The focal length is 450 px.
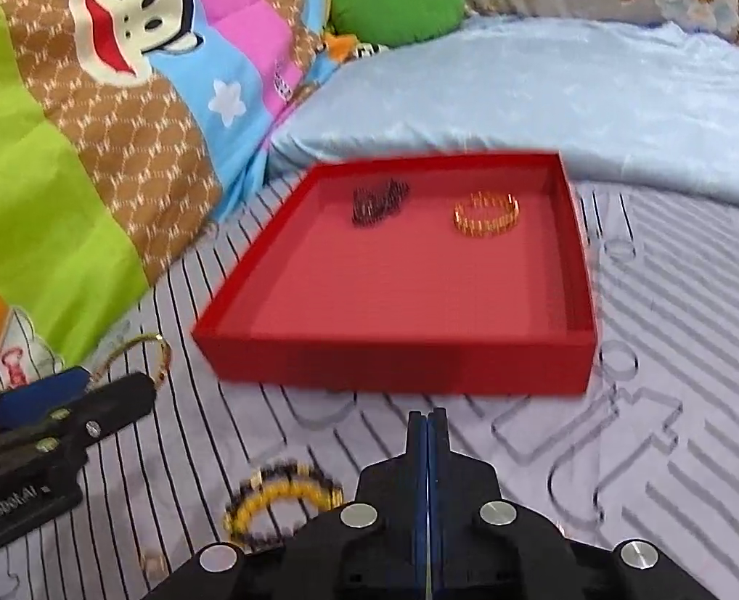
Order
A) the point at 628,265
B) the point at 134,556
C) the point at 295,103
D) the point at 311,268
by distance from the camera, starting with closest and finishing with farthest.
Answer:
1. the point at 134,556
2. the point at 628,265
3. the point at 311,268
4. the point at 295,103

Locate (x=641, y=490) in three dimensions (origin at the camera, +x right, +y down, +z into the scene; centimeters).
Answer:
(13.3, 9.5, 17.9)

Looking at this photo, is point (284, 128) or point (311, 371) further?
point (284, 128)

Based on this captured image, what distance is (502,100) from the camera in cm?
52.6

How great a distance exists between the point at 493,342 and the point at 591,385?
0.077 meters

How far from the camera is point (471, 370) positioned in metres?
0.229

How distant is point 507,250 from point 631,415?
0.172 m

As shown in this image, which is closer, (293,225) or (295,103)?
(293,225)

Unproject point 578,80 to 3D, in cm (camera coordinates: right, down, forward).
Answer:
(30.2, -33.6, 56.4)

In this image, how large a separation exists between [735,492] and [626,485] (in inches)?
2.51

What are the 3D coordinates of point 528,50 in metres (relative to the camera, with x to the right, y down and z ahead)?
(0.294, -0.492, 0.739)

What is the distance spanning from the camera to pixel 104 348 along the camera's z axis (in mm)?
367

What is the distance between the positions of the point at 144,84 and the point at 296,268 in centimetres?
29.6

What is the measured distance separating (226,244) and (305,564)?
425 mm

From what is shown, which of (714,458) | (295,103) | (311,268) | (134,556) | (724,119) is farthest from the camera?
(295,103)

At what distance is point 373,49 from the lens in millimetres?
910

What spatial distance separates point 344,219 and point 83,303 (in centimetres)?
27.6

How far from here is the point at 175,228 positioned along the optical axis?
1.499 feet

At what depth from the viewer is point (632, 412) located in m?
0.214

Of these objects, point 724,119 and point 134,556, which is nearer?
point 134,556

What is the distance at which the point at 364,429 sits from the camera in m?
0.250

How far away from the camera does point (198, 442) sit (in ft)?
0.882

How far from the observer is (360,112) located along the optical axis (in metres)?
0.568
